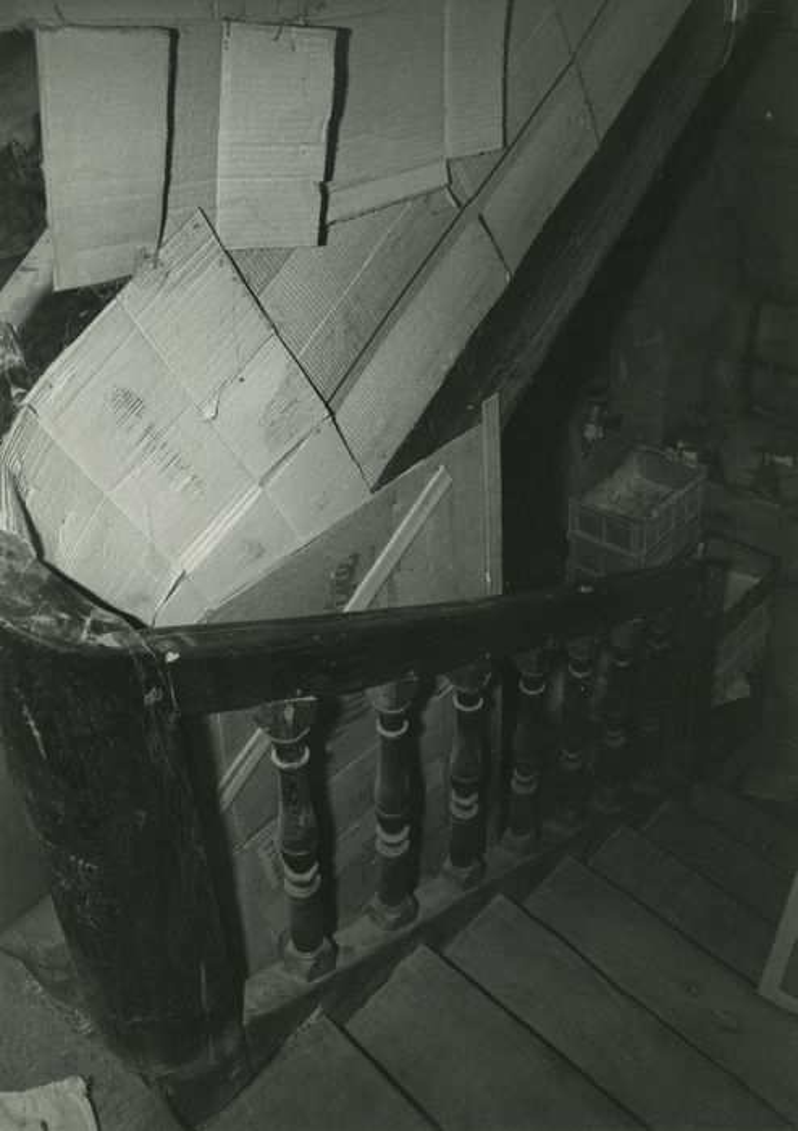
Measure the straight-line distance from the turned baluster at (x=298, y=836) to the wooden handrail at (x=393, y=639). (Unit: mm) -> approx. 485mm
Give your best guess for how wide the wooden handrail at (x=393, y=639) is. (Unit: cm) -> approx. 14.3cm
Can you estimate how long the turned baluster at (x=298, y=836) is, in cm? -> approx. 60.8cm
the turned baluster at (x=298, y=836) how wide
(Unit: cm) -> approx. 8.5cm
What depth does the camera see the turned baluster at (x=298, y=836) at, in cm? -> approx. 322.3cm
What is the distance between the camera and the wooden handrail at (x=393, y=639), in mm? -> approx. 3144mm
